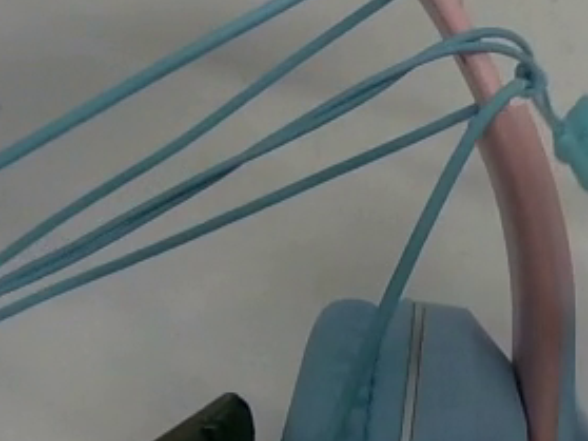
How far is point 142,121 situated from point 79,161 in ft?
0.116

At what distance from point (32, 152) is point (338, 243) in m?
0.154

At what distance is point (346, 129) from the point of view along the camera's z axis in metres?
0.354

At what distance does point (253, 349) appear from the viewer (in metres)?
0.359

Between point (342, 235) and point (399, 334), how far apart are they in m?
0.218

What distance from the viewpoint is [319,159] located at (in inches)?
14.07

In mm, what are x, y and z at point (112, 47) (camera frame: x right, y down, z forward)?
(-80, -77, 401)

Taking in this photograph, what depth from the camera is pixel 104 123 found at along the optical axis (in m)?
0.398

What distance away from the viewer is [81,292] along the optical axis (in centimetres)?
39.3

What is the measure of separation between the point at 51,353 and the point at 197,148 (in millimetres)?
114

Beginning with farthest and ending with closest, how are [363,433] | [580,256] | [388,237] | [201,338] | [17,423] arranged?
1. [17,423]
2. [201,338]
3. [388,237]
4. [580,256]
5. [363,433]

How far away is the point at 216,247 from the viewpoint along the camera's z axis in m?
0.371

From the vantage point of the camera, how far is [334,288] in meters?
0.349

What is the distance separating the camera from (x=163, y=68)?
38.7 centimetres

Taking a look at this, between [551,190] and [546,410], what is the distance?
0.034 meters

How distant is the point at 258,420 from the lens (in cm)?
35.5

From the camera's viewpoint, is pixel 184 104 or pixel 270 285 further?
pixel 184 104

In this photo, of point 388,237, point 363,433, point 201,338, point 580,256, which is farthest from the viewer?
point 201,338

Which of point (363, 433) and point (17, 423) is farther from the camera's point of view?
point (17, 423)

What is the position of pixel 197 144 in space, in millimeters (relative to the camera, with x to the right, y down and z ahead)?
(-42, -32, 379)

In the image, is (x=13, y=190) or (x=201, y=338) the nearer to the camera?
(x=201, y=338)

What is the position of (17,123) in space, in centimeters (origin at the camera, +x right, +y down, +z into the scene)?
(-12.5, -4.3, 41.5)
